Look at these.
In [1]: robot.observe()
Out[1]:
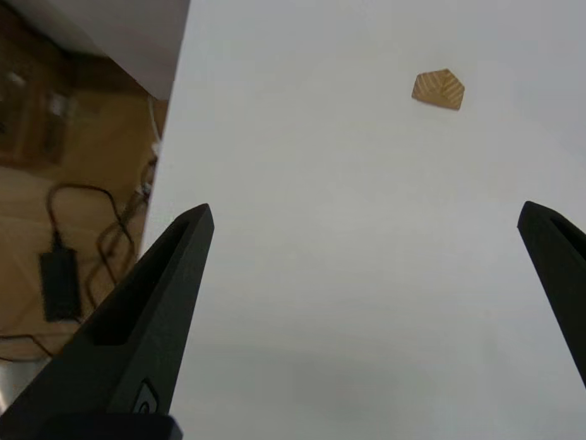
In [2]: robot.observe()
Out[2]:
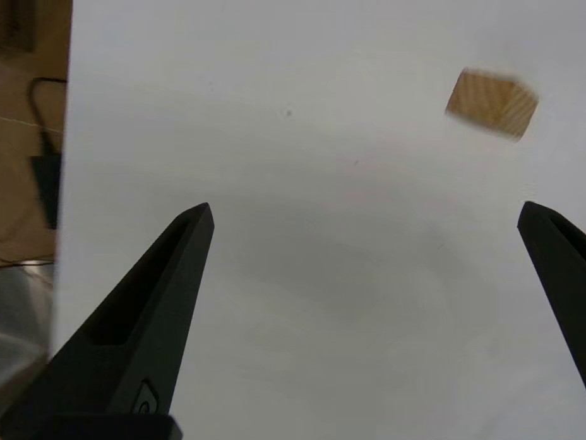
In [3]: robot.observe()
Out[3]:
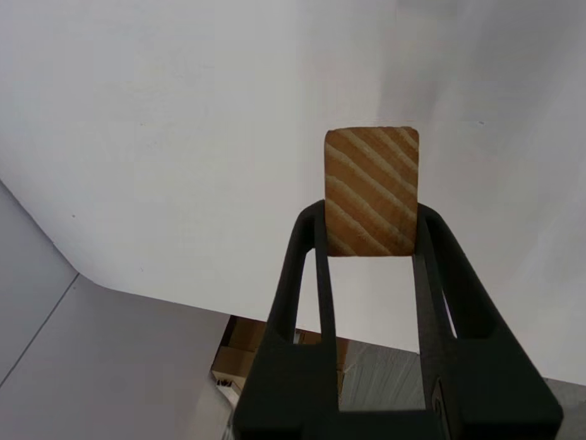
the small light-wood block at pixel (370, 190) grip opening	25 mm
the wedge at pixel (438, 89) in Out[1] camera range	385 mm
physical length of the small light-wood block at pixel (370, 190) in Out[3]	35 mm
